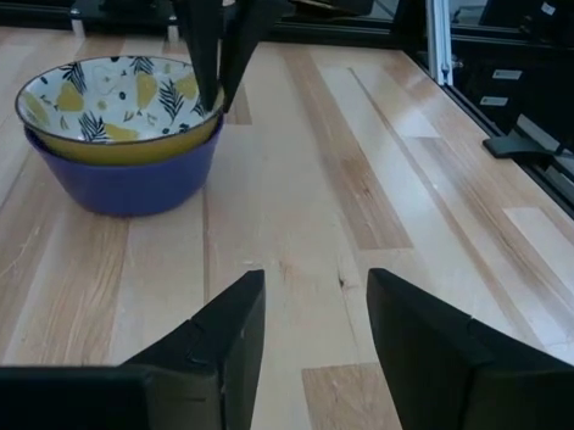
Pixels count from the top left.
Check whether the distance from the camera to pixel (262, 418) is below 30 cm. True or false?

true

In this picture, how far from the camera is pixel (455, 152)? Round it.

In camera coordinates, pixel (455, 152) has a depth of 36 cm.

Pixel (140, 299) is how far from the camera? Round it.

The distance from the camera to pixel (140, 299) comes out to 20 cm.

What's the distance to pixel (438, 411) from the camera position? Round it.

The estimated depth of pixel (438, 411) from the camera is 7 cm.

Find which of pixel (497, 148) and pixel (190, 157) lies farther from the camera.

Measured from the camera, the farther of pixel (497, 148) and pixel (190, 157) is pixel (497, 148).

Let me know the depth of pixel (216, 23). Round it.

Pixel (216, 23) lies at roughly 23 cm from the camera.

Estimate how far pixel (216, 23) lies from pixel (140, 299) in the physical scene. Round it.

distance from pixel (140, 299) to pixel (216, 23) is roughly 16 cm

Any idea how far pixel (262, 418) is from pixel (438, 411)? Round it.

As the crow flies, pixel (262, 418) to pixel (438, 411) is 12 cm.

